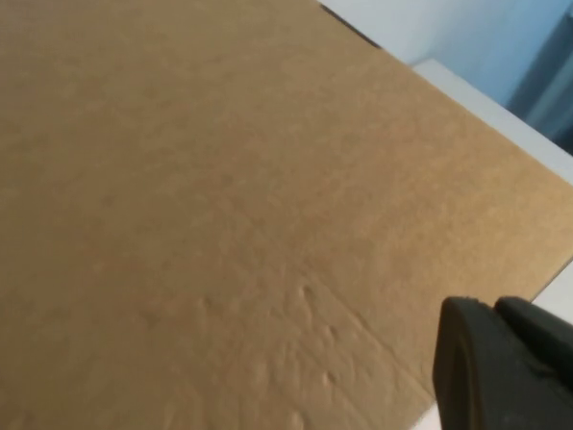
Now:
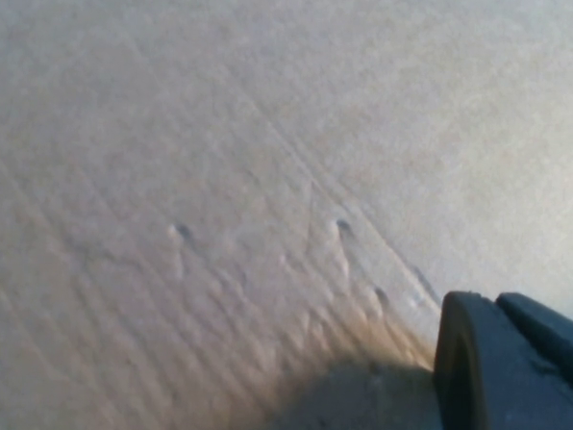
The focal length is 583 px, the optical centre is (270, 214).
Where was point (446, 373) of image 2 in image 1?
on the gripper
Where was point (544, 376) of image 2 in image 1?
on the gripper
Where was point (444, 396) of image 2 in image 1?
on the gripper
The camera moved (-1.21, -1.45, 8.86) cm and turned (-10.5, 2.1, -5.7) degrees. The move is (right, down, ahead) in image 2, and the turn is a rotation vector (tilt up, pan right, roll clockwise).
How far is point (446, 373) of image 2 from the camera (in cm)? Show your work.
Match in image 1: it moves with the camera, so can't triangulate
Depth by eye ≈ 11.1 cm
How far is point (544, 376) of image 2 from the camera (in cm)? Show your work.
Match in image 1: it moves with the camera, so can't triangulate
Depth by eye ≈ 8.6 cm
